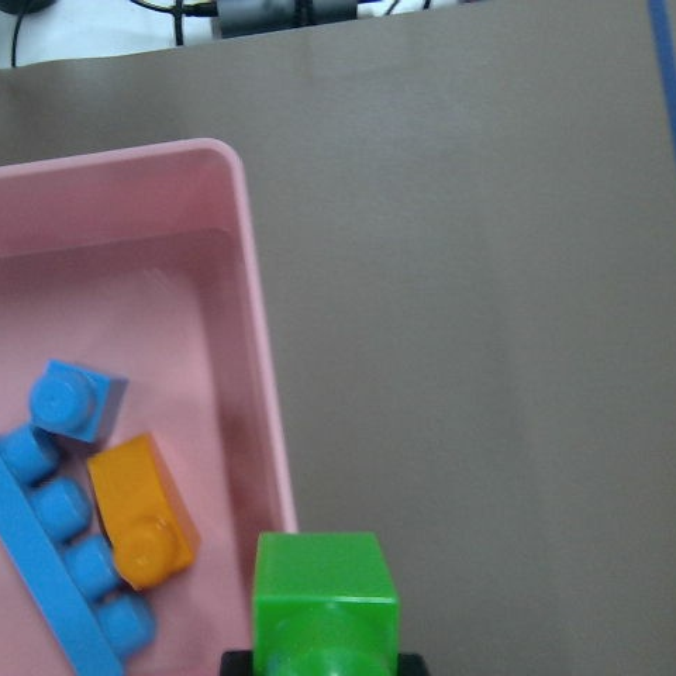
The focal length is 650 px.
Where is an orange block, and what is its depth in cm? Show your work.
Pixel: (149, 528)
Endpoints: (109, 449), (169, 575)
Span in the image = √((169 - 109)² + (575 - 449)²) = 140 px
Actual span ≈ 6.8 cm
Depth = focal length × actual span / span in the image = 650 × 6.8 / 140 = 31.6 cm
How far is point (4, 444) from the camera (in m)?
0.320
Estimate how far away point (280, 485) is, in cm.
24.7
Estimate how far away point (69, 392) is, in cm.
28.9
